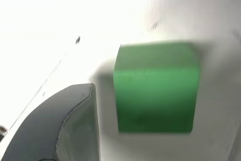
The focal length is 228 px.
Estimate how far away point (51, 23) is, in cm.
14.3
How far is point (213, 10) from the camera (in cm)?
12.4
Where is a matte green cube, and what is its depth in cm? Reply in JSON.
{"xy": [156, 89], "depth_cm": 11.0}
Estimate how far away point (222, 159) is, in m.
0.177
